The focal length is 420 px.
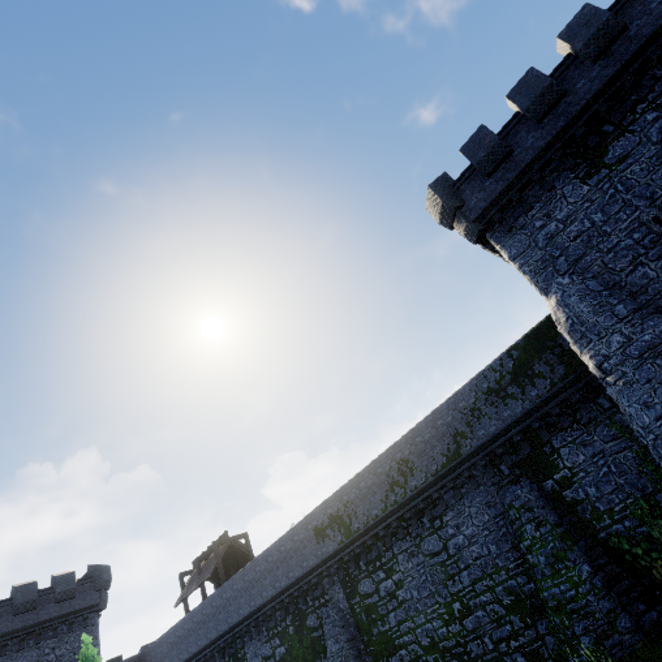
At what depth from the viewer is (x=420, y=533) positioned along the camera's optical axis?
68.3 feet

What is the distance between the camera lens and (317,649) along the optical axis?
81.1ft

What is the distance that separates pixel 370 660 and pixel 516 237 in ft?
71.3

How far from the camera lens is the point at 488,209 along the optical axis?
16129 mm

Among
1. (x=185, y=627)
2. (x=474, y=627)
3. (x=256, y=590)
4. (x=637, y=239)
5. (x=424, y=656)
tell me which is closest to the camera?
(x=637, y=239)

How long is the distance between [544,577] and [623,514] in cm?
368

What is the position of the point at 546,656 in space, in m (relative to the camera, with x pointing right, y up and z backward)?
(8.28, -12.36, -16.40)

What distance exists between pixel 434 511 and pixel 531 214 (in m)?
14.3

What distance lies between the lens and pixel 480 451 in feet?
61.1

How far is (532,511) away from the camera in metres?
16.4

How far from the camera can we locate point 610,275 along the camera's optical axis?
13.3m

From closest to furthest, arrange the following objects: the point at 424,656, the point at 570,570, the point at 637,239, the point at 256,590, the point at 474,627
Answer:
the point at 637,239
the point at 570,570
the point at 474,627
the point at 424,656
the point at 256,590

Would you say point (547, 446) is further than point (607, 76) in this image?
Yes

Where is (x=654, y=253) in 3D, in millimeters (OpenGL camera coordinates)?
(10183, 2455, -12433)

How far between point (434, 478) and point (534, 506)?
15.3 feet

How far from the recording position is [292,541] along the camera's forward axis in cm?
2644

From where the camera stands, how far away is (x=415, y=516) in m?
21.1

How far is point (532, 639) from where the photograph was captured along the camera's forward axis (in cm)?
1680

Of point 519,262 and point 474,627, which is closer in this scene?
point 519,262

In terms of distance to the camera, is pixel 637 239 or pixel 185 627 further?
pixel 185 627

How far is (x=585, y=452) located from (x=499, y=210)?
32.9 feet

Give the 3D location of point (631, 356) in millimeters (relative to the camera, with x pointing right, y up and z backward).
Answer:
(9024, -738, -12120)

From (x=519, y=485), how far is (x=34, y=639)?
3671 centimetres
